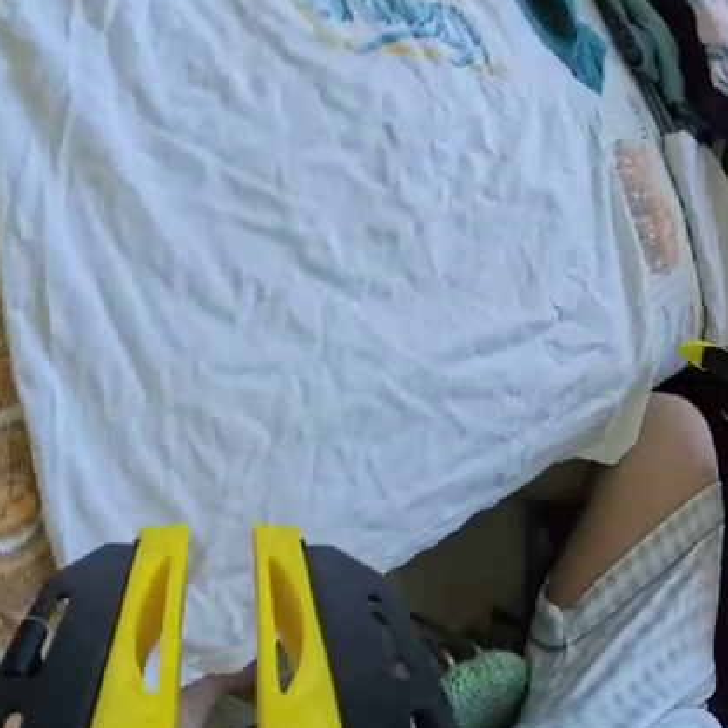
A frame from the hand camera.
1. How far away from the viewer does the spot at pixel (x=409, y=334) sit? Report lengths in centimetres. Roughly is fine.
Around 36 cm.
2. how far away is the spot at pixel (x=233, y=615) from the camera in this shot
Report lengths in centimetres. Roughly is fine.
Around 27 cm.
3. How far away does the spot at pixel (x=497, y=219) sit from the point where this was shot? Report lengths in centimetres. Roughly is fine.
Around 44 cm.
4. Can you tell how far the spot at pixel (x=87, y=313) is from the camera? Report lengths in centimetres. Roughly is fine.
Around 24 cm.
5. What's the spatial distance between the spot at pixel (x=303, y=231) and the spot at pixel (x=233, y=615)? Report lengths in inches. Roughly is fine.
Around 10 in.
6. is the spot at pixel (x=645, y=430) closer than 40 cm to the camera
No.
